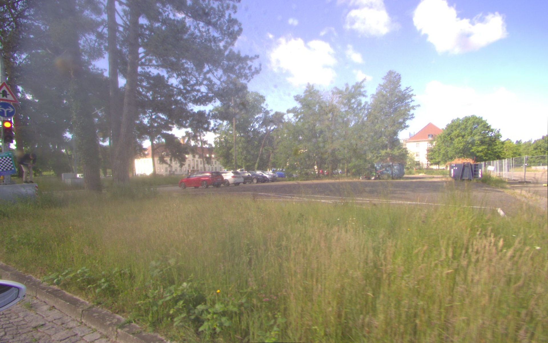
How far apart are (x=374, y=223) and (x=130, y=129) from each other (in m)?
13.3

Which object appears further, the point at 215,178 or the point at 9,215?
the point at 215,178

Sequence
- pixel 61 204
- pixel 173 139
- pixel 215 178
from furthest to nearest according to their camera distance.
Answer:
1. pixel 173 139
2. pixel 215 178
3. pixel 61 204

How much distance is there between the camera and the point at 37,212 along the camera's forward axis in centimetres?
860

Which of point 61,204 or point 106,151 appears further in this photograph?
point 106,151

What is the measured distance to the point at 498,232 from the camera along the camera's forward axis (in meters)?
4.25

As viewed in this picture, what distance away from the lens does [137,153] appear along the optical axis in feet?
258

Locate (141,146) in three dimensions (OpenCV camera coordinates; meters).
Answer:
(-36.93, -8.14, 77.99)

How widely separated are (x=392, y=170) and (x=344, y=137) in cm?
609

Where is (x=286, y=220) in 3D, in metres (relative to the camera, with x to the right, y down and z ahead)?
(0.26, 0.87, 5.81)

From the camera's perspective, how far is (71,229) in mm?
5745

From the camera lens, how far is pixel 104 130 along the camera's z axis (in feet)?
207

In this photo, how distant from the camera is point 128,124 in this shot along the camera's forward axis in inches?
557

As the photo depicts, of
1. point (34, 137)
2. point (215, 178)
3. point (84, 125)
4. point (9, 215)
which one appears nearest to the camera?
point (9, 215)

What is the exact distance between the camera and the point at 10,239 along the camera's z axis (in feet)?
17.3

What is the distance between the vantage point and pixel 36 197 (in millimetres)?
9927

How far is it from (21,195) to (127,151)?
489 cm

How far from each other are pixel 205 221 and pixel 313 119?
1102 inches

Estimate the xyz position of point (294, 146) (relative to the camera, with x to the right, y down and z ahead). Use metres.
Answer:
(2.07, -2.96, 28.61)

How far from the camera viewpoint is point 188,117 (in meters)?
18.1

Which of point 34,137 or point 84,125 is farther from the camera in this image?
point 34,137

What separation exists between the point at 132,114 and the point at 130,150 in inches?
70.4

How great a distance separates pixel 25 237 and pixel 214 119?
1441 centimetres
